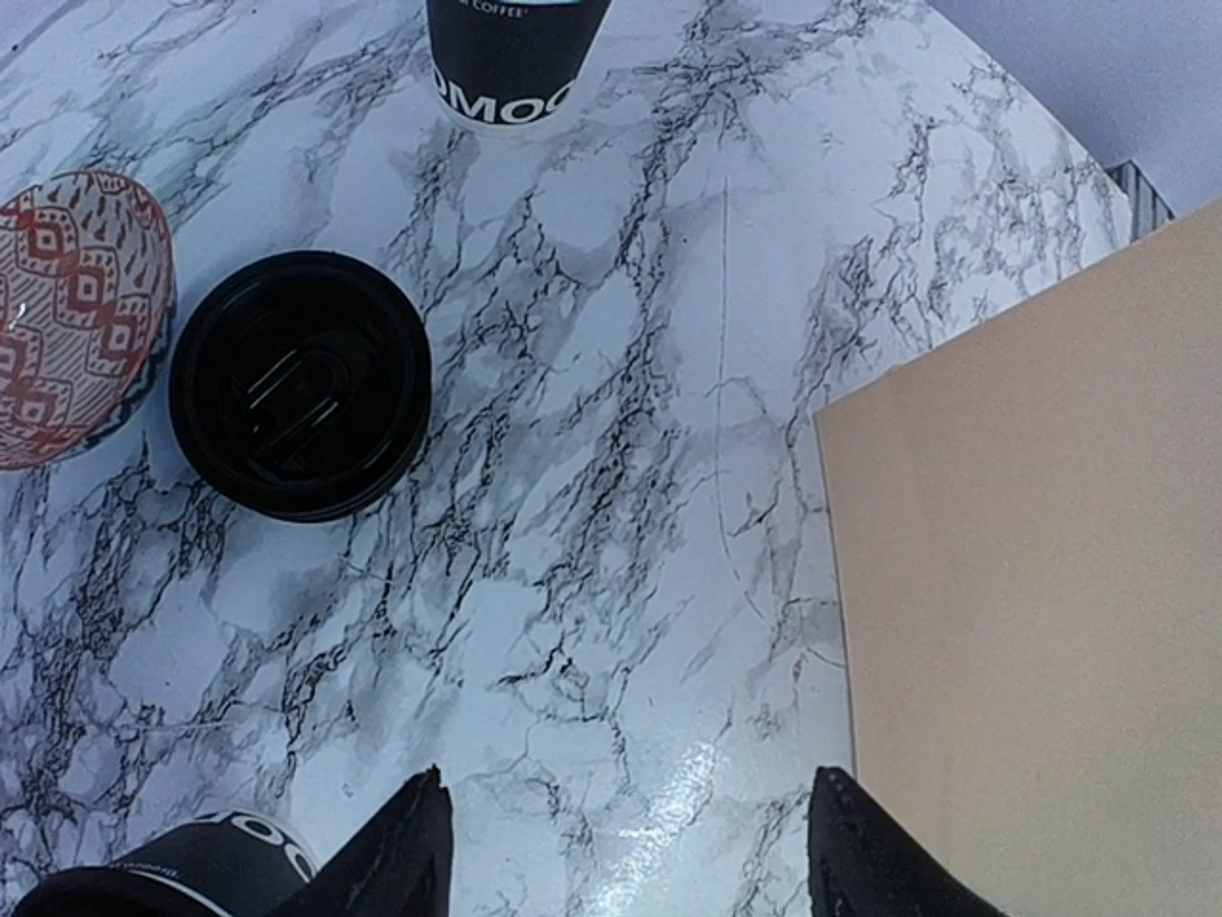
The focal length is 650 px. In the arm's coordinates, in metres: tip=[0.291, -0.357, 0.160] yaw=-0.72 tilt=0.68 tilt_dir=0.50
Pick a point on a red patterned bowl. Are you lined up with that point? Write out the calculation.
Red patterned bowl: pixel (86, 256)
Going straight down, the gripper lands at: (524, 690)
Gap right in the image ~ -0.198 m
Gap up in the image ~ 0.165 m
Image right, in the arm's axes = (cos(yaw), sin(yaw)) = (cos(-0.72), sin(-0.72)) = (0.752, -0.659)
Image up, in the arm's axes = (-sin(yaw), cos(yaw)) = (0.659, 0.752)
Move = gap right * image right + gap up * image up = -0.198 * (0.752, -0.659) + 0.165 * (0.659, 0.752) = (-0.040, 0.255) m
New position = tip + move = (0.291, -0.357) + (-0.040, 0.255) = (0.251, -0.102) m
Length of the move = sqrt((-0.040)**2 + 0.255**2) = 0.258 m
Lined up (within 0.02 m)? 0.258 >= 0.02, so no
